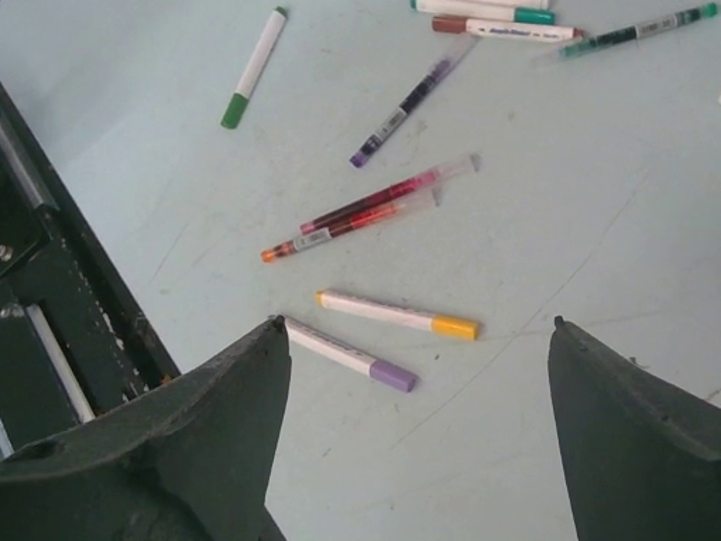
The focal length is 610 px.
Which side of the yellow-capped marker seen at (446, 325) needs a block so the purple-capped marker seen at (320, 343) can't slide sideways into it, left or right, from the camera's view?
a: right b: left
b: left
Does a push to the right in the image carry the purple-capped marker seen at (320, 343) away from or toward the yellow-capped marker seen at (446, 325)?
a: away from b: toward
b: toward
